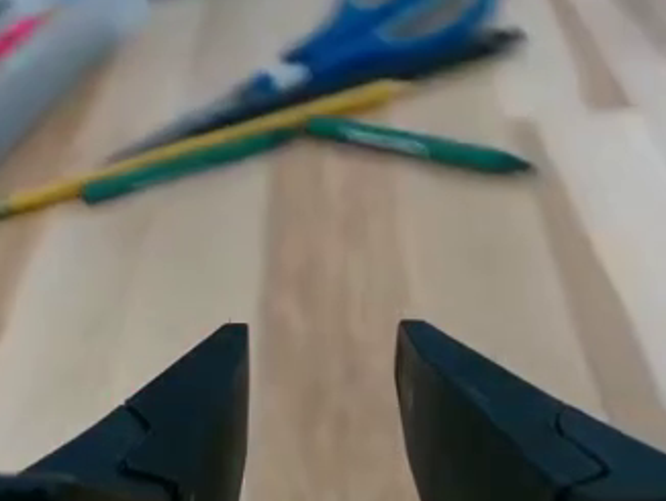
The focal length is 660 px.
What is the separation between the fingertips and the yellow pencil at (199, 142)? Approximately 16.9 cm.
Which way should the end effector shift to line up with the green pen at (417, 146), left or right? Right.
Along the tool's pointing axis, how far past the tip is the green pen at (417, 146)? Approximately 14.2 cm.
